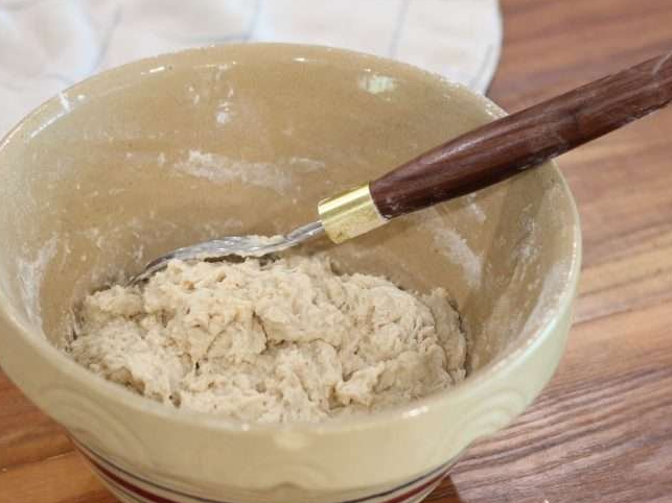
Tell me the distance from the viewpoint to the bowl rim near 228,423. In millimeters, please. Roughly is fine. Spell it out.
Five hundred seventy-three millimetres
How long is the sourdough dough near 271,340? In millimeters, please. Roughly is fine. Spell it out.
One hundred sixty millimetres
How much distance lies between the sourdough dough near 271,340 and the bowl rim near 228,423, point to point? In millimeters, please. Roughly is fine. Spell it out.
One hundred twenty-seven millimetres
